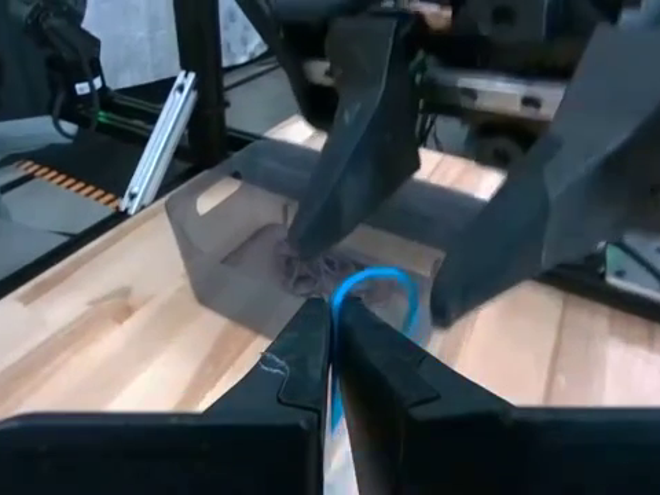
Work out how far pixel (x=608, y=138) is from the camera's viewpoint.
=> About 10.1cm
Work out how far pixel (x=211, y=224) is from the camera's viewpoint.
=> About 34.8cm
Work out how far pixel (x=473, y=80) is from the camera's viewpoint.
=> About 14.6cm
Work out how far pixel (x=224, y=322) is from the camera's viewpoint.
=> About 32.4cm
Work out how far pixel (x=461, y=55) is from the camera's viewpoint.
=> About 14.9cm
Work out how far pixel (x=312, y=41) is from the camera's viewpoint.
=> About 18.5cm
